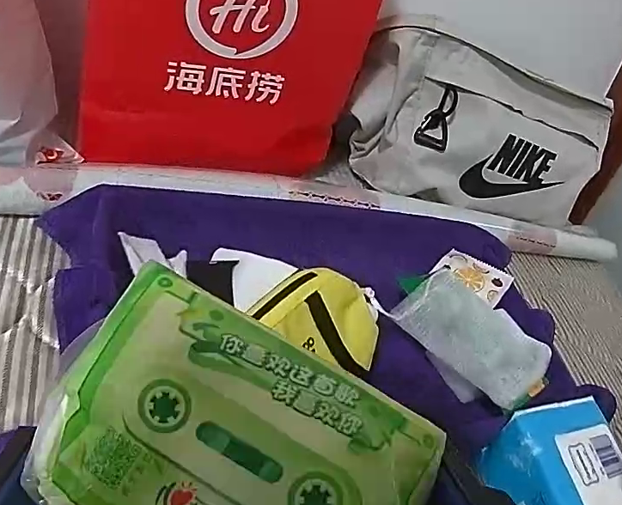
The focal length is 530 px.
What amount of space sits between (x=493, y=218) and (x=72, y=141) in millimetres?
408

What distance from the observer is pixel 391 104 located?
0.489 m

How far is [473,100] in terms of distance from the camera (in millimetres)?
482

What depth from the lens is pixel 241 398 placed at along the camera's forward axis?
94 millimetres

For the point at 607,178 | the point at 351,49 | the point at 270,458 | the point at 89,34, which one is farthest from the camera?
the point at 607,178

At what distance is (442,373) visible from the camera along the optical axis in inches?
14.27

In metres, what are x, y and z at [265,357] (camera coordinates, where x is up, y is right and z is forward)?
(-0.020, -0.009, 0.099)

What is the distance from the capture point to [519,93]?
1.635 feet

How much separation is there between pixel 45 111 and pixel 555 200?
52.7cm

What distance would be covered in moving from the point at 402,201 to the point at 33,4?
0.350 meters

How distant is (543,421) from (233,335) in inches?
10.19

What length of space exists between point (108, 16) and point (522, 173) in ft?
1.377

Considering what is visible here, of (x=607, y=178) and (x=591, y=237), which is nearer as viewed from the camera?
(x=591, y=237)

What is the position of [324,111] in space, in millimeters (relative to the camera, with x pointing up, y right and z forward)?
(126, 14, 460)

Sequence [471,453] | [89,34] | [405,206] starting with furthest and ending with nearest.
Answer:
[405,206] → [89,34] → [471,453]

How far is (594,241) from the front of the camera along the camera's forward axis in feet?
1.989

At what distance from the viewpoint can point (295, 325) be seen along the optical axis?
27.5 centimetres

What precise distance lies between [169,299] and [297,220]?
31.0 centimetres

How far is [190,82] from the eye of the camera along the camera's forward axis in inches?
15.82

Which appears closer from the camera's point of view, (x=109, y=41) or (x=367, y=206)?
(x=109, y=41)

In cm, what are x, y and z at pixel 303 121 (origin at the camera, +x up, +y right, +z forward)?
(11.6, -0.5, 45.9)

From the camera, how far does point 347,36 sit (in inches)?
16.28

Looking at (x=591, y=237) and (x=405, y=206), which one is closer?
(x=405, y=206)
